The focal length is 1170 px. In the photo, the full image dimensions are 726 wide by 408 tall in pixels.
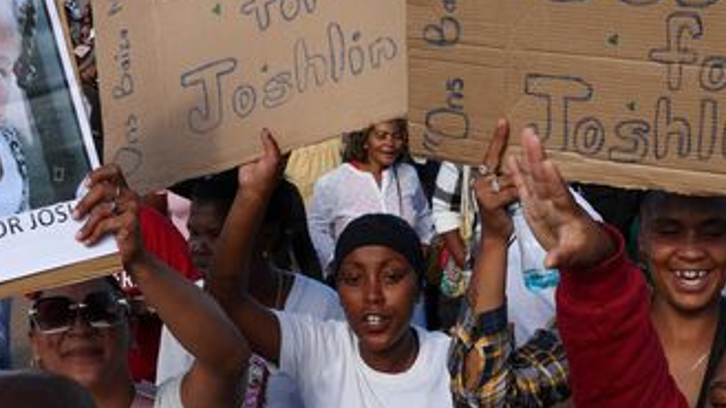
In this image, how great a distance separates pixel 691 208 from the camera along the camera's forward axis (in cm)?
243

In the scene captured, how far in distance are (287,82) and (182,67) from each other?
0.25 metres

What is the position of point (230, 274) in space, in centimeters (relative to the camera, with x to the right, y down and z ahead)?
(-32, 17, 289)

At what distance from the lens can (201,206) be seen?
13.3ft

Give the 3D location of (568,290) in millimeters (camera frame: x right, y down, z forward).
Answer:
(307, 128, 1725)

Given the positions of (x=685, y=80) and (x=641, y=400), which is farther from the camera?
(x=685, y=80)

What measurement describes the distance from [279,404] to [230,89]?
1.13m

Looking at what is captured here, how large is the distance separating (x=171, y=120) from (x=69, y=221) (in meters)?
0.32

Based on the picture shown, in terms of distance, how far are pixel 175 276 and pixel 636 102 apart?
3.34 ft

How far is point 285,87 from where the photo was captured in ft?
8.23

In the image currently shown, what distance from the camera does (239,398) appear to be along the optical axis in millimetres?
2590

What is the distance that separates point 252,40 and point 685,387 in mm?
1166

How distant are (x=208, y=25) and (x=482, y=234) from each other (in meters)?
0.75

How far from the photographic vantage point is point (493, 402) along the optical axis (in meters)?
2.25

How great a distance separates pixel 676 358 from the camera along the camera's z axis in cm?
243

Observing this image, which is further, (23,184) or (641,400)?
(23,184)

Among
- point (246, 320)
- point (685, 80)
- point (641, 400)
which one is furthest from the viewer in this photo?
point (246, 320)

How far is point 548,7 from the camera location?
2.18 meters

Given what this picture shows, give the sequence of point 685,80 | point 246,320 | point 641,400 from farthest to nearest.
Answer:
1. point 246,320
2. point 685,80
3. point 641,400

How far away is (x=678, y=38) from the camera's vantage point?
2.12 meters

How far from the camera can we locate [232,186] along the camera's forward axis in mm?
4084

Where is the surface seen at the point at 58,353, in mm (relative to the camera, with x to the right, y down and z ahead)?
(-695, 349, 2767)
